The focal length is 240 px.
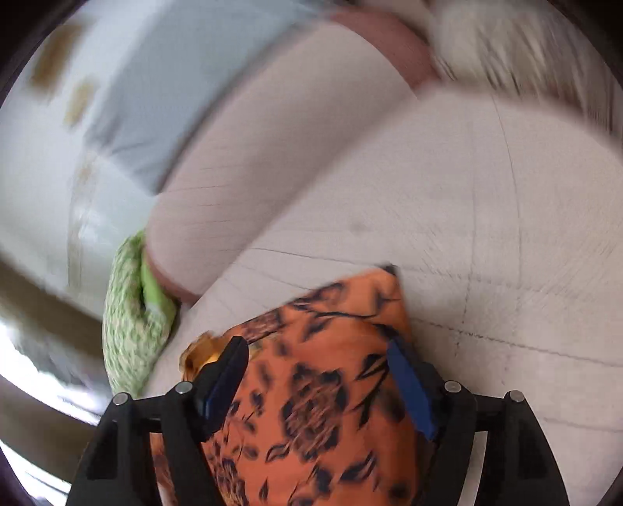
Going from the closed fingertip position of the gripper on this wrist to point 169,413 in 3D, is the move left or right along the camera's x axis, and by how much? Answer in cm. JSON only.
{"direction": "left", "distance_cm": 4.6}

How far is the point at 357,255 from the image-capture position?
0.696 ft

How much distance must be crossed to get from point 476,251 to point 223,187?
0.361 metres

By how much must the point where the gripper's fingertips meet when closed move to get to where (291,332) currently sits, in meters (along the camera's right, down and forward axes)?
(-0.021, 0.015, 0.065)

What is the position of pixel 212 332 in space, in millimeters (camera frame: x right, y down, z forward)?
(-177, 106, 377)

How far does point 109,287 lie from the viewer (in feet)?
1.658

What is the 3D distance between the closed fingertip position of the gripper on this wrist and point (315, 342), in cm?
4.4

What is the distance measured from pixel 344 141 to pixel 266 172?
124mm

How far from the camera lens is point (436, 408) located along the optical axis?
62 mm

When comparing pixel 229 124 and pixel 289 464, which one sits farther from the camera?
pixel 229 124

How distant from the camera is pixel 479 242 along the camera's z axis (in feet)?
0.434

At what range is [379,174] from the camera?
0.794 feet

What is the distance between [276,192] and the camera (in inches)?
13.90

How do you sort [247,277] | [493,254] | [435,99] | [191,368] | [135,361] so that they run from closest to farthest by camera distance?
[493,254], [435,99], [191,368], [247,277], [135,361]

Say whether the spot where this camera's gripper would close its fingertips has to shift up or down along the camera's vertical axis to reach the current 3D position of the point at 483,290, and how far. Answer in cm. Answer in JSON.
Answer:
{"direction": "up", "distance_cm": 2.5}

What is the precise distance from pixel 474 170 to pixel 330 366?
0.625ft

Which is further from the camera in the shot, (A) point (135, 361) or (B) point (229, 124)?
(A) point (135, 361)

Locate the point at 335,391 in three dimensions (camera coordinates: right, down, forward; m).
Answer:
(0.012, 0.076, 0.137)

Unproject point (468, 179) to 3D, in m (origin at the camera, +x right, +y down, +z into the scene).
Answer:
(0.124, -0.075, 0.155)

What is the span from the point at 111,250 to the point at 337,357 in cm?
103.6

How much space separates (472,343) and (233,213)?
1.233 ft

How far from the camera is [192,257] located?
43.7 cm

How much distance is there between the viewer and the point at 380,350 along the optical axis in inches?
5.23

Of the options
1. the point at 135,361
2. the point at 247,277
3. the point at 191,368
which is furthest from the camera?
the point at 135,361

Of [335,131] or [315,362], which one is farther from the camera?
[335,131]

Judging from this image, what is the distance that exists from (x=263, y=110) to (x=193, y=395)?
0.353 metres

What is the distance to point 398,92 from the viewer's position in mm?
246
